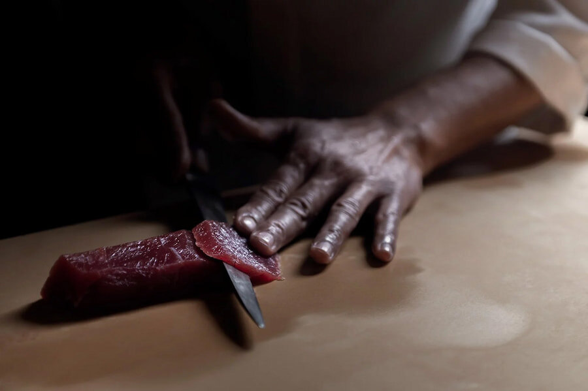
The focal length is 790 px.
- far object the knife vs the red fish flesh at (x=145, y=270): The knife
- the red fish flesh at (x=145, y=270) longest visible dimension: 209 millimeters
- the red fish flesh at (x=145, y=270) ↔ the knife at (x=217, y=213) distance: 138 millimeters
